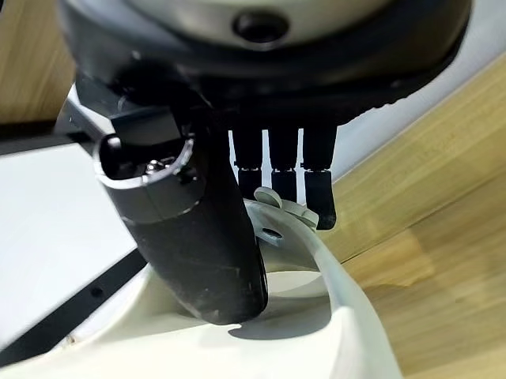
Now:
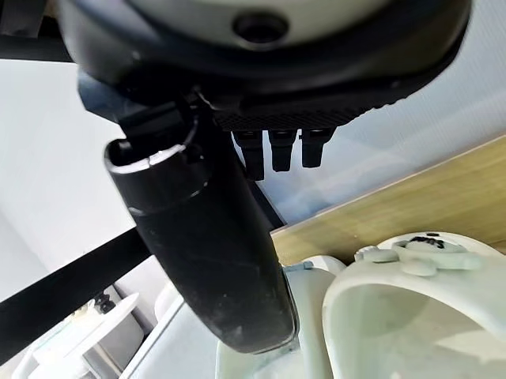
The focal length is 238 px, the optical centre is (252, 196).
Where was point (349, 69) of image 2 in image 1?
on the gripper
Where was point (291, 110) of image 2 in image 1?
on the gripper
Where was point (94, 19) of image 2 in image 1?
on the gripper
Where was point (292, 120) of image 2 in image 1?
on the gripper
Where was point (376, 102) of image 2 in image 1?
on the gripper
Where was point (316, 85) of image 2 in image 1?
on the gripper
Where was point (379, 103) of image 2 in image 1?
on the gripper
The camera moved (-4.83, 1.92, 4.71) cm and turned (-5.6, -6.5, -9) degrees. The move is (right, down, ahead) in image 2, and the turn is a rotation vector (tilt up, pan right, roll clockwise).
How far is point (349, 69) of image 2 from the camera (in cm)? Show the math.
Same point in image 1: it moves with the camera, so can't triangulate
Estimated depth: about 5.3 cm
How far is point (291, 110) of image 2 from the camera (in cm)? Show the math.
Same point in image 1: it moves with the camera, so can't triangulate
Estimated depth: about 6.3 cm
